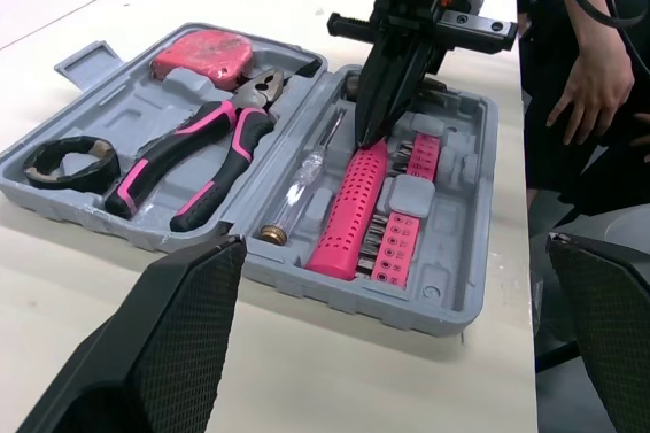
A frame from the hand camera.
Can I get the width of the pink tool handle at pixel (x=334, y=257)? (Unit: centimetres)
about 2.1 cm
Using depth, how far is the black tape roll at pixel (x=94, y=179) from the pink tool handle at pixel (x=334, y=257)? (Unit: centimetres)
about 13.3 cm
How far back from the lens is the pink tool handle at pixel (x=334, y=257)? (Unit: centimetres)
about 21.0 cm
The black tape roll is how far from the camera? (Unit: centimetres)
about 23.4 cm
